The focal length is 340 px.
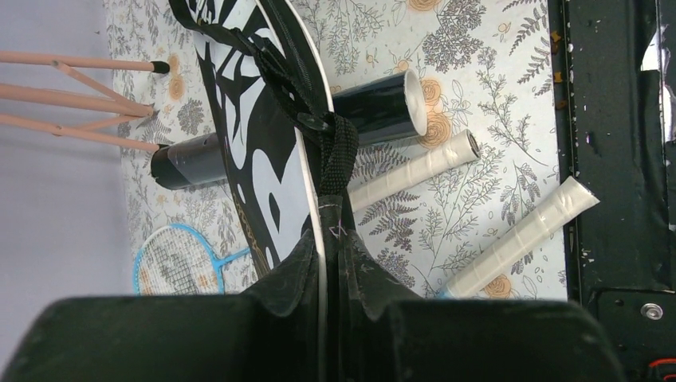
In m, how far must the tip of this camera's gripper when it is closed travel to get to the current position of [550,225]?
0.242

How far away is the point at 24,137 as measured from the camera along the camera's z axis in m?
0.542

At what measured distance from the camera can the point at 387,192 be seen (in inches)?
14.77

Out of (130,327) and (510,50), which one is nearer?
(130,327)

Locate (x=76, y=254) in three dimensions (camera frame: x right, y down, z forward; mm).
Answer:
(-462, 105, 593)

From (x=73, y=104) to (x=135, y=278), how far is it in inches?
13.28

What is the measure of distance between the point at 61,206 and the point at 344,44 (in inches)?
21.57

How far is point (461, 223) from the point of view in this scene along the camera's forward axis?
0.361 metres

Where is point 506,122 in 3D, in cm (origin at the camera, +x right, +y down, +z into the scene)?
(16.3, -7.0, 33.4)

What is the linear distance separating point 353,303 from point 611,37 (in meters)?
0.353

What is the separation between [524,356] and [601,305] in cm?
36.3

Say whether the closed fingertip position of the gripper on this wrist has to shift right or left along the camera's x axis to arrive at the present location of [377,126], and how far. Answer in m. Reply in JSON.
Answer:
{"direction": "right", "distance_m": 0.039}

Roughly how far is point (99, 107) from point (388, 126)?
1.453 ft

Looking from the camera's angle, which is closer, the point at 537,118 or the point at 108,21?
the point at 537,118

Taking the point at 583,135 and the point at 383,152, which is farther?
the point at 383,152

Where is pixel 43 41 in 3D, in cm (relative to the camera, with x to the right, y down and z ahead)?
(-50.0, -25.8, 57.3)

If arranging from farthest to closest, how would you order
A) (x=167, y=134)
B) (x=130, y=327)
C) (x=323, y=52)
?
(x=167, y=134) > (x=323, y=52) > (x=130, y=327)

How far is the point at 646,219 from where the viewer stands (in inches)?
11.29

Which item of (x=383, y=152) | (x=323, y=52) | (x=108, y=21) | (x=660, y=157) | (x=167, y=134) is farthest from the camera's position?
(x=108, y=21)

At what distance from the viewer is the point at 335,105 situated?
361mm

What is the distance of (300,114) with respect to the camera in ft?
0.442

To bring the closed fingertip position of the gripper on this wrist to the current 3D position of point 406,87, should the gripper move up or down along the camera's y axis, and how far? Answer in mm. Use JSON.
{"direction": "up", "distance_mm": 118}

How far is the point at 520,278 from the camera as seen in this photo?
13.29 inches

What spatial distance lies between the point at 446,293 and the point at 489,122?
0.181 metres

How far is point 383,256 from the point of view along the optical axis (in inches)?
16.00

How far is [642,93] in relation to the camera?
283 mm

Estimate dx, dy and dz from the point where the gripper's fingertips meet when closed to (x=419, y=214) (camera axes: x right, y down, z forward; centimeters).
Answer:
(9.1, 0.3, 23.3)
